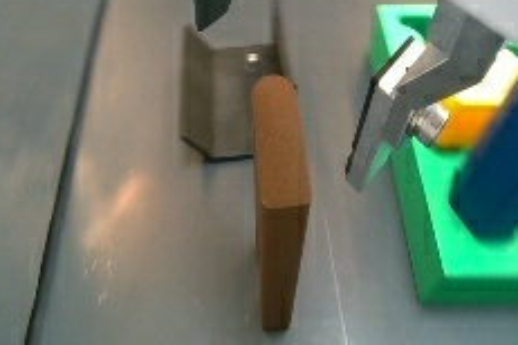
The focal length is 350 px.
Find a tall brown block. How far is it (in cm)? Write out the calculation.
Position in the image: (281, 169)
Endpoints: (257, 204), (309, 202)
Span in the image = √((309 - 257)² + (204 - 202)²) = 52 px
Physical span ≈ 2.3 cm
Depth = focal length · physical span / span in the image = 350 · 2.3 / 52 = 15.5 cm
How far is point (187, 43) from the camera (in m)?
0.38
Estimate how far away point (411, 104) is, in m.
0.10
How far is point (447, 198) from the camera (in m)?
0.27
